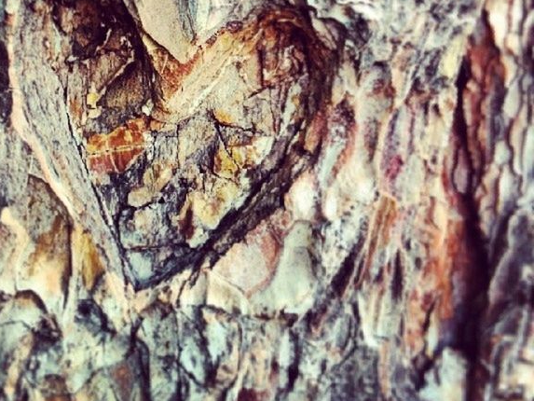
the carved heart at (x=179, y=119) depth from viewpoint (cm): 42.5
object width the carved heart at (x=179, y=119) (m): 0.108
